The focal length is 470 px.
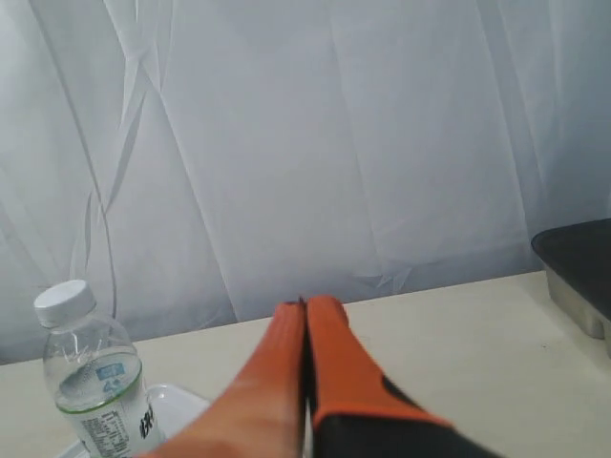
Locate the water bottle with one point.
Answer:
(90, 385)

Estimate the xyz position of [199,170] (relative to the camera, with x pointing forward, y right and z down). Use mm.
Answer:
(676, -151, -56)

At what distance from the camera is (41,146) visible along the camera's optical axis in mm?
681

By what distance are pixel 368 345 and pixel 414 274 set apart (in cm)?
17.3

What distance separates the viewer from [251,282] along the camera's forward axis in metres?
0.741

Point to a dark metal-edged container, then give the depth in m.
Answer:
(577, 272), 0.518 m

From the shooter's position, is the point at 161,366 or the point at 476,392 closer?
the point at 476,392

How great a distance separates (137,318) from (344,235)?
0.370 m

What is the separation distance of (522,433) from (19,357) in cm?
79.6

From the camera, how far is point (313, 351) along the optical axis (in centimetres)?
9.2

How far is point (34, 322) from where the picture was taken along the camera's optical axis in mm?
795

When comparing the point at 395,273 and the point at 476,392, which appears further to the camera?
the point at 395,273

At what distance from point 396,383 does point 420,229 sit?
0.807 ft

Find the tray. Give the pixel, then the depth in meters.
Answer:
(181, 405), 0.556 meters

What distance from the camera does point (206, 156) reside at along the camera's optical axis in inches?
26.27

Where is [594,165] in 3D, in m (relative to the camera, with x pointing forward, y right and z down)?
(0.642, 0.392, -0.060)

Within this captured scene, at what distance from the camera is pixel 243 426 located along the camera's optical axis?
0.219 ft

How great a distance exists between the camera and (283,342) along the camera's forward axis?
93 millimetres

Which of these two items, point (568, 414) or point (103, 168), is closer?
point (568, 414)

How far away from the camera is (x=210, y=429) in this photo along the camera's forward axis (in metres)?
0.066
